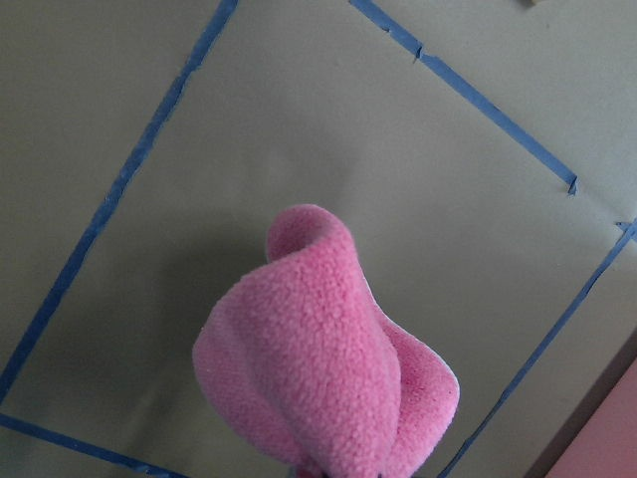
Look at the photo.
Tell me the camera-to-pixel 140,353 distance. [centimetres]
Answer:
35.2 centimeters
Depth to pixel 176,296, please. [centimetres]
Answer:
34.5 centimeters
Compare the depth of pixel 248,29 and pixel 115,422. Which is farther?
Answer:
pixel 115,422
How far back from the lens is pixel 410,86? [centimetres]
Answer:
33.8 centimeters
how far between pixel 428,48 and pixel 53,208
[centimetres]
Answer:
28.2 centimeters
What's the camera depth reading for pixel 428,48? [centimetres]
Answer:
33.3 centimeters
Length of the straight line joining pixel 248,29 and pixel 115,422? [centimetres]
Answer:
31.0 centimeters
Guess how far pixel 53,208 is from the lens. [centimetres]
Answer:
30.8 centimeters
